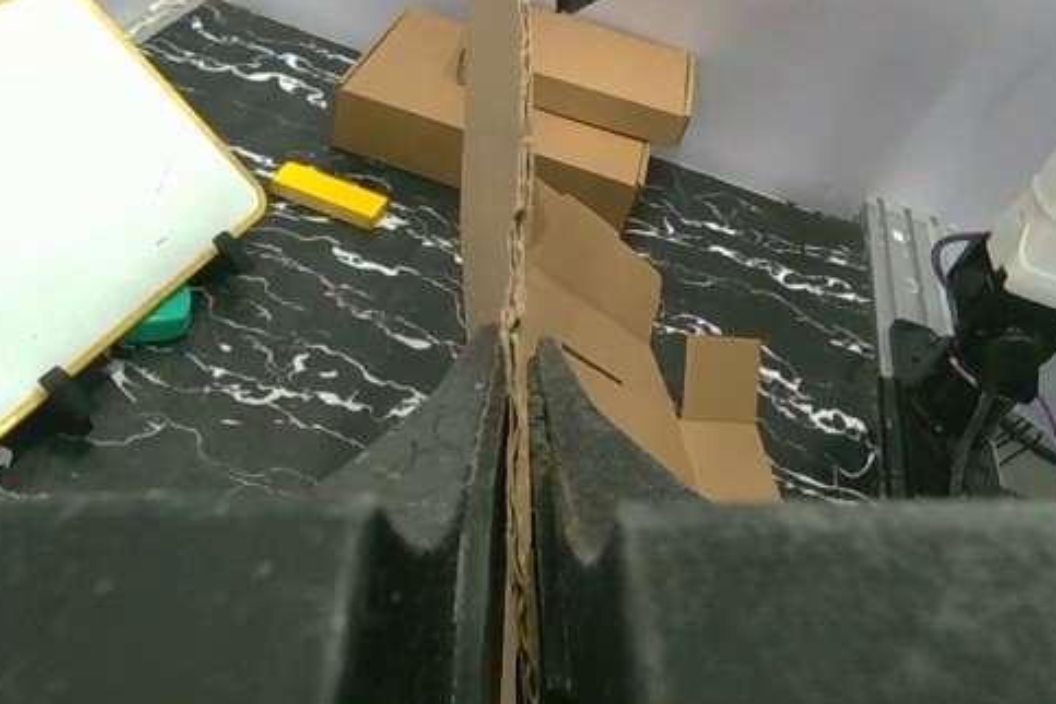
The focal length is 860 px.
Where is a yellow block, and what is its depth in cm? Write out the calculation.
Position in the image: (298, 184)
Endpoints: (275, 174), (382, 214)
Size in the image = sqrt((382 - 275)^2 + (214 - 174)^2) = 114 px
Actual size: about 9.0 cm
Distance from the camera = focal length * actual size / size in the image = 860 * 9.0 / 114 = 67.9 cm
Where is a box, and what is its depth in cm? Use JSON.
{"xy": [401, 103], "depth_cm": 69.9}
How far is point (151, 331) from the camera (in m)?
0.530
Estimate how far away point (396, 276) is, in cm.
63.6
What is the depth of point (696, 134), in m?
0.875
